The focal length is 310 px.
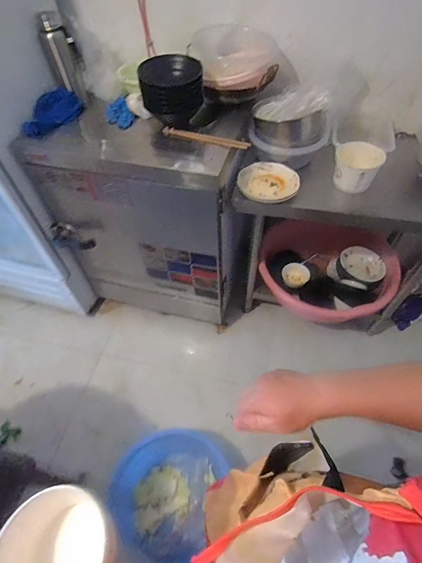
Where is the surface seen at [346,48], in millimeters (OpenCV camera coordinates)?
(448, -772, 1038)

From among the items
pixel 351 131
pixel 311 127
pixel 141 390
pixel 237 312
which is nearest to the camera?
pixel 311 127

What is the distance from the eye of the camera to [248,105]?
968 mm

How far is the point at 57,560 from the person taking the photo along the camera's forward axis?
0.412 metres

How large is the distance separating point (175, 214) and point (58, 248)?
0.576 meters

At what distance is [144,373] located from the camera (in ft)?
4.954

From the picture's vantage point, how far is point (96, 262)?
4.429ft

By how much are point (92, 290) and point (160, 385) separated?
1.888 ft

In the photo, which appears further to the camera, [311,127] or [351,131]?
[351,131]

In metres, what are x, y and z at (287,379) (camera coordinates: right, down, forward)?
(0.100, 0.129, 0.413)

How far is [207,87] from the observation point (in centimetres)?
93.8

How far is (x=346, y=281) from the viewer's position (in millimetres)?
1327

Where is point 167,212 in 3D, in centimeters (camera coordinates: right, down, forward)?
(-14.1, -22.7, 102.6)

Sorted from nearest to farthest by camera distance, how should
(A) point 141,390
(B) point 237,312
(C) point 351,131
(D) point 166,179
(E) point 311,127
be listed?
1. (D) point 166,179
2. (E) point 311,127
3. (C) point 351,131
4. (A) point 141,390
5. (B) point 237,312

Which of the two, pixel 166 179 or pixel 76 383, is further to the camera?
pixel 76 383

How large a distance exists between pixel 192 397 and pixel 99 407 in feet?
1.446

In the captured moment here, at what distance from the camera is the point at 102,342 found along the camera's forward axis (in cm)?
160.2

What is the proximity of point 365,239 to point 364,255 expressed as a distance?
0.079 metres

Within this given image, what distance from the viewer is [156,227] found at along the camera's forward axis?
1105 mm

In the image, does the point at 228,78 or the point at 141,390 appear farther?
the point at 141,390

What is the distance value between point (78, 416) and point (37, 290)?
2.144 feet

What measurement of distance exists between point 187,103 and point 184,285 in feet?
2.194

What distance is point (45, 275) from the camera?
1.477m
